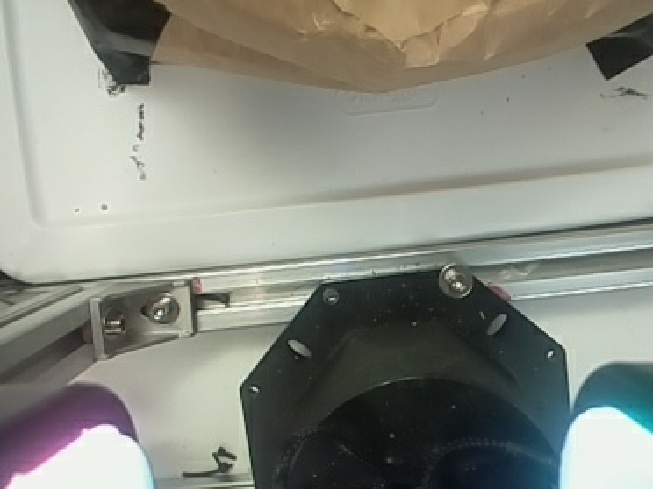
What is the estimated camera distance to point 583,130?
25.5 cm

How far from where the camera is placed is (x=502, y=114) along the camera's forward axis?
0.256 meters

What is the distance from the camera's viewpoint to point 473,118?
0.841ft

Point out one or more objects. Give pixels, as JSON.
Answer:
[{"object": "metal rail", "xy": [646, 256]}]

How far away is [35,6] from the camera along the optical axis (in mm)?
261

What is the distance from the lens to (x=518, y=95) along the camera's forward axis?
0.836 ft

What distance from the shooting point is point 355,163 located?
25.9 centimetres

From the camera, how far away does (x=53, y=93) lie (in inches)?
10.37

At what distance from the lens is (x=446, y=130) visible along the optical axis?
25.7 centimetres
